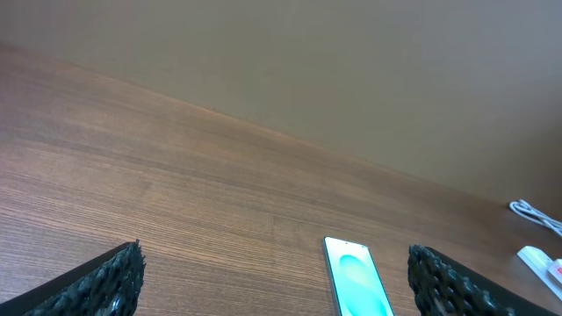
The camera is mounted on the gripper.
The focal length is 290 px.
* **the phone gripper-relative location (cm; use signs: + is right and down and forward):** 9, 21, 15
